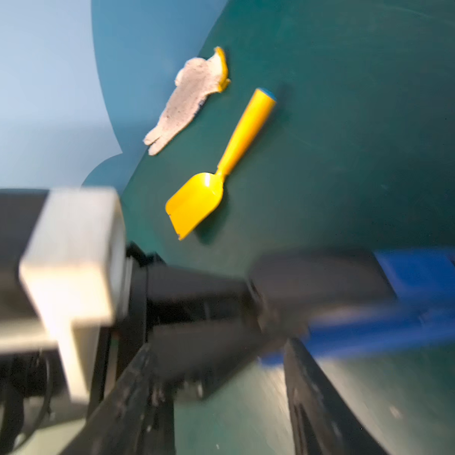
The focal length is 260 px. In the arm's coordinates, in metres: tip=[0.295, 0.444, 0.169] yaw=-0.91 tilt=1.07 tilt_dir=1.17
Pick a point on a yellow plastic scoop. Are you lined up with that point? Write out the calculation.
Yellow plastic scoop: at (195, 201)
Spot straight below the gripper: (260, 348)
Error right in the image ≈ -0.154 m
Error up in the image ≈ 0.152 m
Image right, in the arm's axes = (cos(yaw), sin(yaw)) = (cos(-0.91), sin(-0.91)) = (0.614, -0.790)
Image up, in the arm's axes = (-sin(yaw), cos(yaw)) = (0.790, 0.614)
Move = error right * image right + error up * image up = -0.154 * (0.614, -0.790) + 0.152 * (0.790, 0.614) = (0.026, 0.215) m
New position = tip + move = (0.295, 0.444) + (0.026, 0.215) = (0.321, 0.659) m
Length of the move = sqrt(0.026^2 + 0.215^2) = 0.217 m
Lined up (within 0.02 m)? 0.217 >= 0.02, so no
